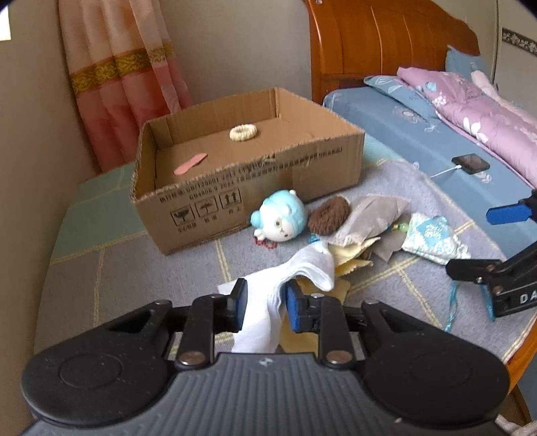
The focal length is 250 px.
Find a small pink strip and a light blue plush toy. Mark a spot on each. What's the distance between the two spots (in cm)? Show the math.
Small pink strip: pixel (200, 156), depth ≈ 35.5 cm
Light blue plush toy: pixel (280, 218), depth ≈ 22.2 cm
Difference across the image ≈ 14.7 cm
Depth difference = 35.5 - 22.2 = 13.3 cm
Total distance = sqrt(difference across the image^2 + depth difference^2) = sqrt(14.7^2 + 13.3^2) = 19.8 cm
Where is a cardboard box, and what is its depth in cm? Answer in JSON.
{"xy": [304, 149], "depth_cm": 23.2}
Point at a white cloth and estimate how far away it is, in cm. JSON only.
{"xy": [263, 341], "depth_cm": 12.8}
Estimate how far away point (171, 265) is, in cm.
24.1
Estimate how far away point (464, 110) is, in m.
0.618
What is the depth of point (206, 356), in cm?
6.0
